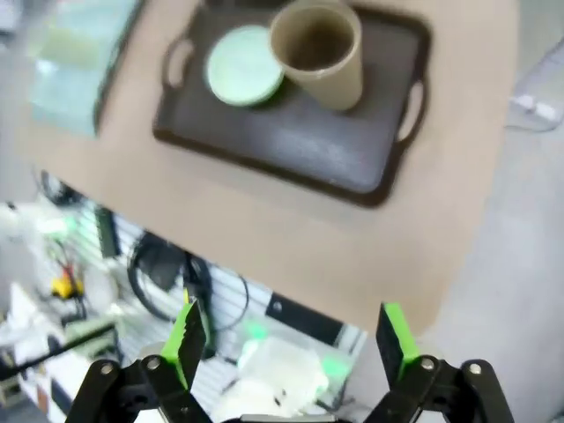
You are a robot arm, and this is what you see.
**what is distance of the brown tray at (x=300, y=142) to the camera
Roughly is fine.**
43 centimetres

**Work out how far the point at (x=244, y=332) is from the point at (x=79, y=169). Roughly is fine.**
50 centimetres

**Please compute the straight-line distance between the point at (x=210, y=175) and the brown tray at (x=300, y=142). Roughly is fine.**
15 centimetres

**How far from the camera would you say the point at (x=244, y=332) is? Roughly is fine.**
64 centimetres

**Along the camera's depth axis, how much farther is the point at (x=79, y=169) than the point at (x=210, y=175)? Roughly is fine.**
10 centimetres

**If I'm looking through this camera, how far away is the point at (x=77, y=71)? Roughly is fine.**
57 centimetres

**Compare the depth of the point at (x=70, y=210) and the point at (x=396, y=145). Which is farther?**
The point at (x=70, y=210)

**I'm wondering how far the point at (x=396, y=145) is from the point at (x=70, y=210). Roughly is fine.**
87 centimetres

